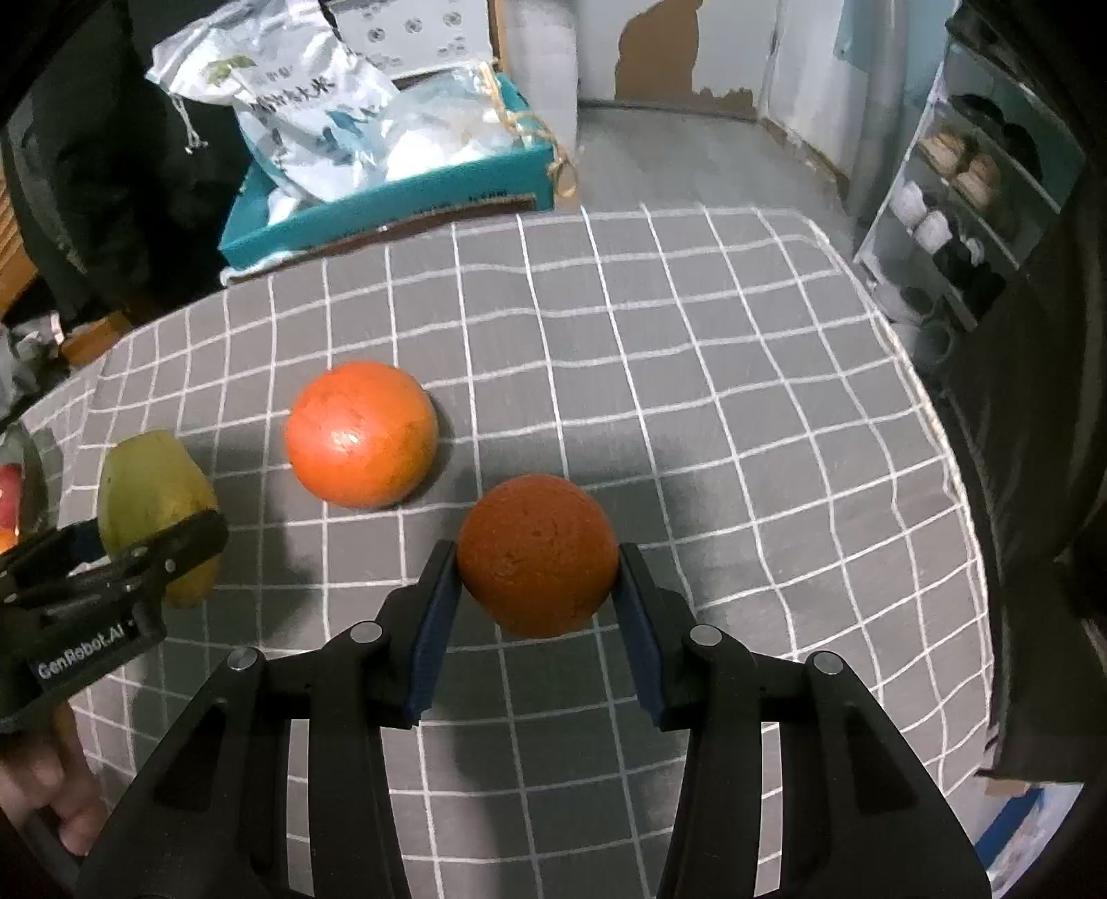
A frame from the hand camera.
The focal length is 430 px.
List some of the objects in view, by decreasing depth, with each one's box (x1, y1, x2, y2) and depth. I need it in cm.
- clear plastic bag: [381, 64, 523, 181]; 32.6 cm
- teal box: [219, 74, 557, 270]; 31.0 cm

